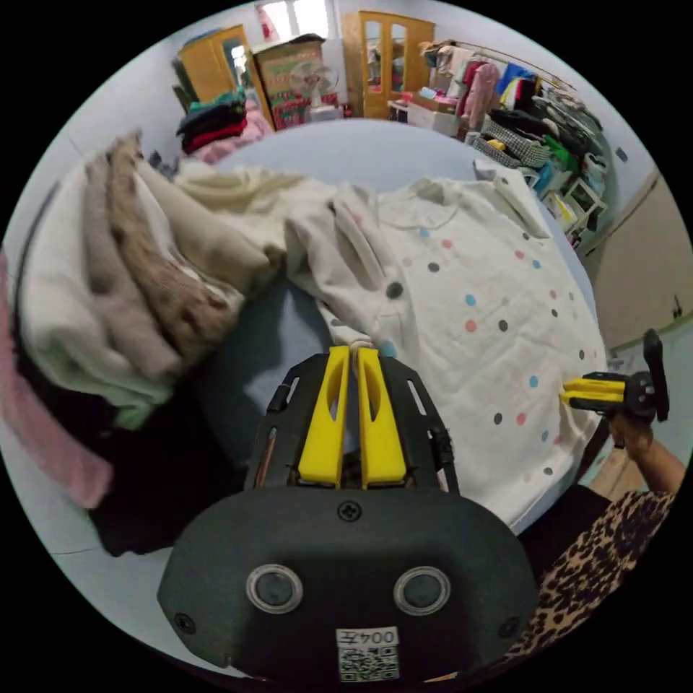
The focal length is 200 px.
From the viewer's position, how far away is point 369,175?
1.241ft

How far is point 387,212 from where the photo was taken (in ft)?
1.14

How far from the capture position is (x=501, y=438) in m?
0.26

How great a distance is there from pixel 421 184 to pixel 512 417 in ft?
1.61

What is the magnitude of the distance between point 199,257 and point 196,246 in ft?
0.05

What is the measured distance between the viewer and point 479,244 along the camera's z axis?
1.048 feet

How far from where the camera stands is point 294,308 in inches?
12.73

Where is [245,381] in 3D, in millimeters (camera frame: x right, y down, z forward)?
(-170, 47, 307)

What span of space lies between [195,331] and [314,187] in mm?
377

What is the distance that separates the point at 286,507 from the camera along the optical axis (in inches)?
1.80

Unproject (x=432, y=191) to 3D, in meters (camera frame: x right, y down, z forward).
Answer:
(0.177, -0.345, 0.333)

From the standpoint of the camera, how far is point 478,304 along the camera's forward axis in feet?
0.97

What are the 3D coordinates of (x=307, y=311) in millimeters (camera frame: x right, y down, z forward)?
(-67, -67, 321)

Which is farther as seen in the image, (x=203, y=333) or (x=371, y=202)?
(x=371, y=202)

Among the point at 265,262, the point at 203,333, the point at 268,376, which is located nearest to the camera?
the point at 203,333

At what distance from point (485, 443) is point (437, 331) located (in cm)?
19.5

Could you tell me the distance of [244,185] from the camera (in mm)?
273

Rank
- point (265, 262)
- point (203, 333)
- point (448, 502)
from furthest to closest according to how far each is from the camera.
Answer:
1. point (265, 262)
2. point (203, 333)
3. point (448, 502)

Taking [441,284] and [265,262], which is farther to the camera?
[441,284]

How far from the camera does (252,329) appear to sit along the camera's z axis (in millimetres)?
322

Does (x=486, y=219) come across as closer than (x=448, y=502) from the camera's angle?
No

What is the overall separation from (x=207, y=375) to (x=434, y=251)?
0.47 metres

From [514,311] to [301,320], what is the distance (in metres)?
0.37
